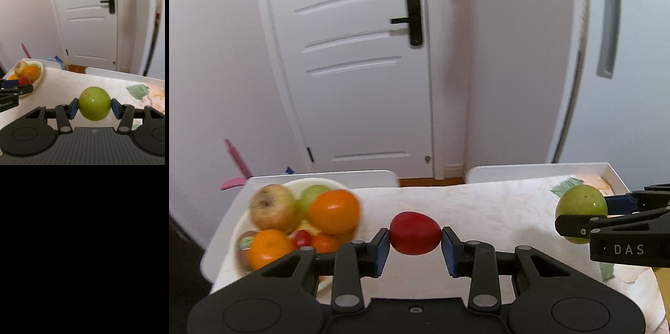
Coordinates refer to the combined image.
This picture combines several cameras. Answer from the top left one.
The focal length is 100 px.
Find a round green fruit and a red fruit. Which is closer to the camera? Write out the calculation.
Round green fruit: pixel (95, 103), depth ≈ 11.7 cm
Red fruit: pixel (24, 81), depth ≈ 16.7 cm
Comparison: 11.7 < 16.7
Closer: round green fruit
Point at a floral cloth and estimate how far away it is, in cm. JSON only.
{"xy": [155, 96], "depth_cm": 24.0}
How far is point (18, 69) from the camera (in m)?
0.311
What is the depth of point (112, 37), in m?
1.067
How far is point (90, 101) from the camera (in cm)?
11.8
